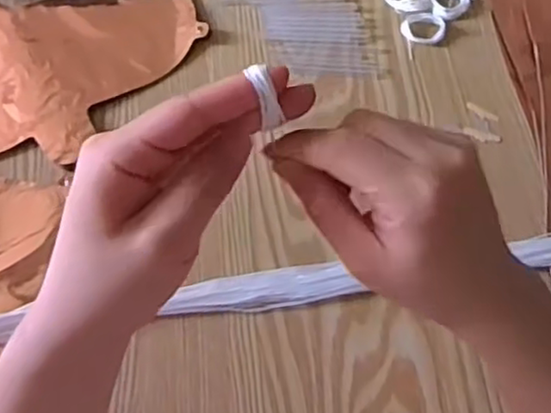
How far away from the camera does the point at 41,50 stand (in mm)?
565

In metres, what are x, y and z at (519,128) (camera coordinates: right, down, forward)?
(0.193, -0.063, 0.536)

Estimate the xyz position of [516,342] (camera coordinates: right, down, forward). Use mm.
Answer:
(109, 59, 317)

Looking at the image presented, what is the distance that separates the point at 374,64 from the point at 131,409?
0.318m

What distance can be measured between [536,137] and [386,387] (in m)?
0.225

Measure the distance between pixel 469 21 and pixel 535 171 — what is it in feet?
0.477

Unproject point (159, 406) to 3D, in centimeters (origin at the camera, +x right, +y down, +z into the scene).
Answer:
(-7.3, 12.5, 46.3)

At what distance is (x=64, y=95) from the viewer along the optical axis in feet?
1.789

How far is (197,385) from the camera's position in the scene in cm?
46.8

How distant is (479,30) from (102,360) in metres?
0.424

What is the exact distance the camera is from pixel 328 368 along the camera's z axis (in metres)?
0.472

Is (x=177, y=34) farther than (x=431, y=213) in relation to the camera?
Yes

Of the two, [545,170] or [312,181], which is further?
[545,170]

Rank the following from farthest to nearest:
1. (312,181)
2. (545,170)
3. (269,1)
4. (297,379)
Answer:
(269,1)
(545,170)
(297,379)
(312,181)

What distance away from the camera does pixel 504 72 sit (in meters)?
0.555

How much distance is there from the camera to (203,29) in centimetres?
56.2

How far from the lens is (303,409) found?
0.463 m

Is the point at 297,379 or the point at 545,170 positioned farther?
the point at 545,170

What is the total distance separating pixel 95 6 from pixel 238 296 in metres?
0.287

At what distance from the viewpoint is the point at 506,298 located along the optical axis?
12.30 inches

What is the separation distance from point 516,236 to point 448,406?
132 millimetres

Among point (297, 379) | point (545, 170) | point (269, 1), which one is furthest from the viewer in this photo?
point (269, 1)

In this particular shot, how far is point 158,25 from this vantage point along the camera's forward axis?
0.568m
